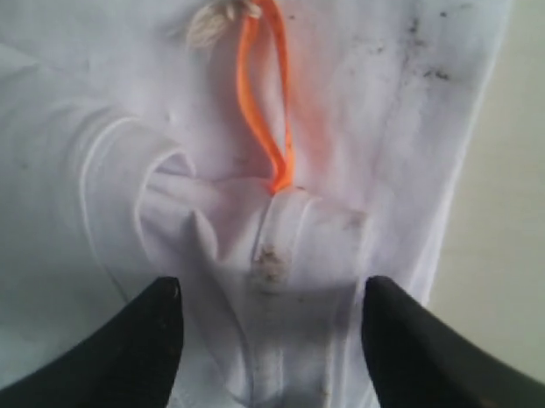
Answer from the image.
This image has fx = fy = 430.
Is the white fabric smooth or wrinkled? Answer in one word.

Wrinkled

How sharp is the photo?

The photo is somewhat blurry, with soft edges and little fine detail.

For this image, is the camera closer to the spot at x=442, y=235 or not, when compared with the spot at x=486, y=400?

no

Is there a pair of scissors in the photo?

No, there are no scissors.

